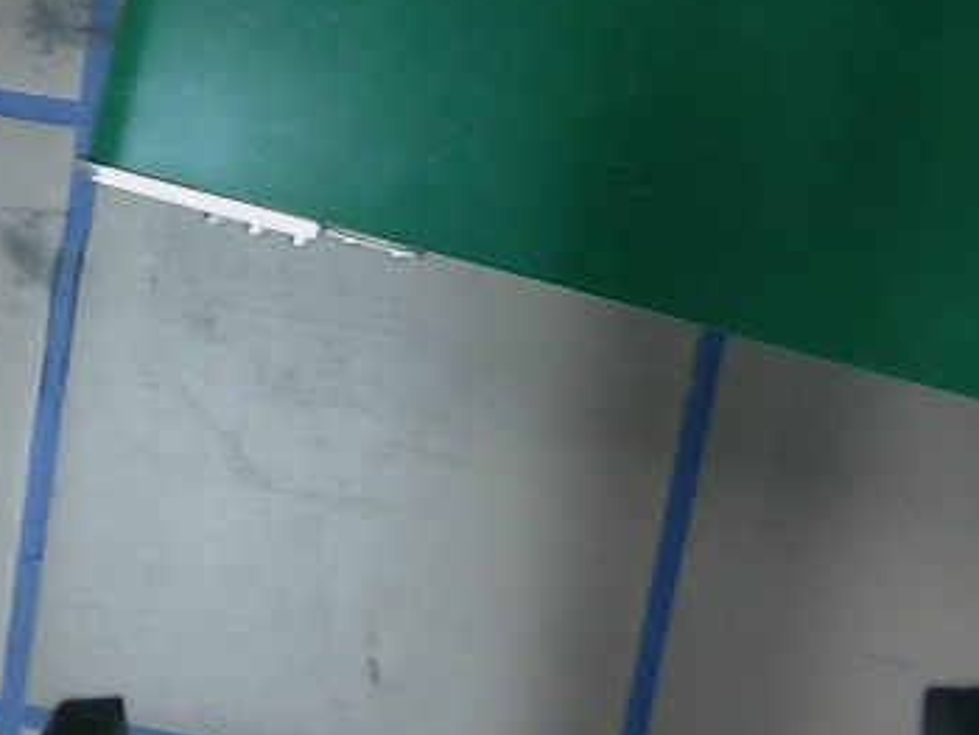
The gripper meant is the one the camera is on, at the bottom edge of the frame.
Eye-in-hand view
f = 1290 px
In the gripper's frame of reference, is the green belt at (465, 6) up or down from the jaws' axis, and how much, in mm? 109 millimetres up.
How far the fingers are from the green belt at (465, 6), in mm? 276 millimetres.
